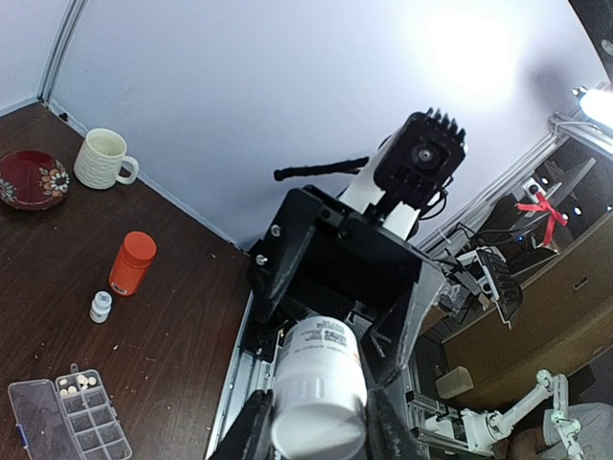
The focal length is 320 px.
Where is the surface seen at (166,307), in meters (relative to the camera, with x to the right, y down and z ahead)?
(-0.258, 0.117, 0.509)

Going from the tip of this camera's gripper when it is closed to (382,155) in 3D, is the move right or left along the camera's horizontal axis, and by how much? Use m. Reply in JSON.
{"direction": "right", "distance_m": 0.038}

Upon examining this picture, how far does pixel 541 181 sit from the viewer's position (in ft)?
1.953

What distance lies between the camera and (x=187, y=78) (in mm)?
582

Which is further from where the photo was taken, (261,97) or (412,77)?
(261,97)

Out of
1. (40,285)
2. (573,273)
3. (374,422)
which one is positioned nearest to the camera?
(374,422)

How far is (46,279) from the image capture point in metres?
0.371

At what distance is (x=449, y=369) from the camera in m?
2.721

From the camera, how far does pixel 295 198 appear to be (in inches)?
6.89

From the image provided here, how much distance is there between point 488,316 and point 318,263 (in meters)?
3.111

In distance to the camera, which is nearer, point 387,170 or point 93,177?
point 387,170

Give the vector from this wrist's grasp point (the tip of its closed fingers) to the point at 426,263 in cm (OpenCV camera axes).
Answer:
(6.6, -3.9, 9.4)

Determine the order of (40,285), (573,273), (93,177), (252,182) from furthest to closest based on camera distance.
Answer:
(573,273) > (252,182) > (93,177) > (40,285)

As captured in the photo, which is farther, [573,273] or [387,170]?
[573,273]

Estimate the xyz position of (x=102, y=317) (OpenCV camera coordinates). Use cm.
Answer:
(-31.3, 11.5, 39.4)

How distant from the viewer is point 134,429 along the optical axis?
33.8 cm

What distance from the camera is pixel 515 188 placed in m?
0.645

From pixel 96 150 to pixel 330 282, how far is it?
20.98 inches

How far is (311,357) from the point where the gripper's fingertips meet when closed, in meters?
0.016

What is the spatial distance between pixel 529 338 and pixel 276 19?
280.7 centimetres

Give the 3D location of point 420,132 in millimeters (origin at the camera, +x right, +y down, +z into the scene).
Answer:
(53, -54, 150)

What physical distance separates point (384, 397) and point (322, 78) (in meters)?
0.607

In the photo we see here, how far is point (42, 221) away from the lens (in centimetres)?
41.6

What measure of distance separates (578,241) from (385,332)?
3.116m

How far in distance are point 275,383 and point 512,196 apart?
74.2 cm

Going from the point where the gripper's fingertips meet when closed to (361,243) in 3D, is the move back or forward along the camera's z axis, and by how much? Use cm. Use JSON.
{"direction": "forward", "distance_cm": 9.9}

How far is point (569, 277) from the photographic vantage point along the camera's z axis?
216.7 centimetres
